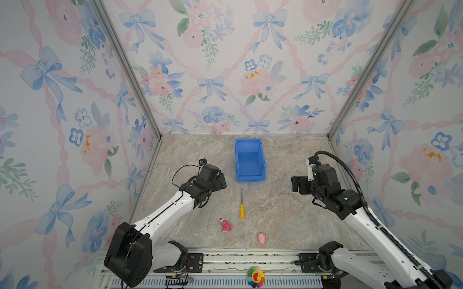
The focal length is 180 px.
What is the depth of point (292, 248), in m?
0.80
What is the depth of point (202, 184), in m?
0.65
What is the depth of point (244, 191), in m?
0.97
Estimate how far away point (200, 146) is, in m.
1.16
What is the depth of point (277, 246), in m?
0.80
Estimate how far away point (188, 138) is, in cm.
121.1
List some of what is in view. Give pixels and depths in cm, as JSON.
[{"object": "pink strawberry toy", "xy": [226, 226], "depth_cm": 81.8}, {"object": "pink pig toy", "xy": [261, 237], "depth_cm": 80.8}, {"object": "blue plastic bin", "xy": [245, 152], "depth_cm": 112.7}]
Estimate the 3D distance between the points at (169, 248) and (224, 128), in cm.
80.2
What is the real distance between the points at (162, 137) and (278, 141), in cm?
79.4
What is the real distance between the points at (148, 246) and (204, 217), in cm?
48.2
